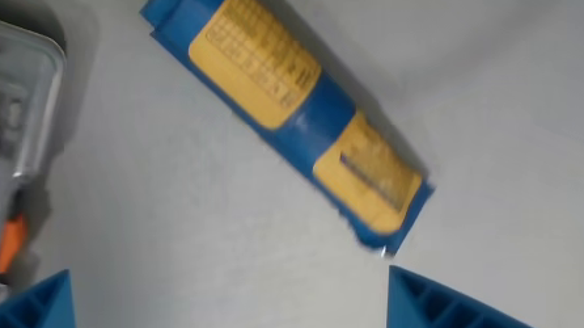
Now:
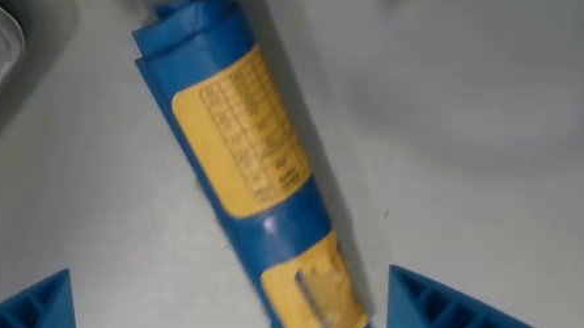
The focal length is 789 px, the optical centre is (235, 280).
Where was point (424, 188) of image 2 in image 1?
[428, 47]
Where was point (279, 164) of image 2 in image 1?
[291, 70]
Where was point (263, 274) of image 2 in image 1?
[314, 169]
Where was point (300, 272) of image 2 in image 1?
[343, 154]
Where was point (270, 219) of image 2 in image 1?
[300, 118]
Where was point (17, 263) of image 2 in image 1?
[121, 236]
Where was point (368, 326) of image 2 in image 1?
[424, 184]
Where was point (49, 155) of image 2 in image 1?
[114, 139]
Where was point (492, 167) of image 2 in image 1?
[481, 5]
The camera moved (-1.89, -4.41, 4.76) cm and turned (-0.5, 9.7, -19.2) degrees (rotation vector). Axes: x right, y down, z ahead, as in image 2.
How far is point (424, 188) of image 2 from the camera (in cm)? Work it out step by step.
Same point in image 1: (428, 47)
Lens distortion: small
Without the rotation = (428, 47) rotated by (0.5, -9.7, 19.2) degrees = (358, 100)
Disparity in y = 100 - 188 = -88 px
Pixels from centre = 100 - 280 = -180 px
Depth = (focal length · move down - pixels from centre · move ahead) / disparity = (789 · (-4.41) - (-180) · 4.76) / (-88) = (-3479.49 - (-856.8)) / (-88) = -2622.69 / (-88) = 29.8 cm
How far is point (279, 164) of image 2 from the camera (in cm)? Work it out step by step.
Same point in image 1: (291, 70)
Lens distortion: small
Without the rotation = (291, 70) rotated by (0.5, -9.7, 19.2) degrees = (227, 72)
Disparity in y = 72 - 164 = -92 px
Pixels from centre = 72 - 280 = -208 px
Depth = (focal length · move down - pixels from centre · move ahead) / disparity = (789 · (-4.41) - (-208) · 4.76) / (-92) = (-3479.49 - (-990.08)) / (-92) = -2489.41 / (-92) = 27.1 cm
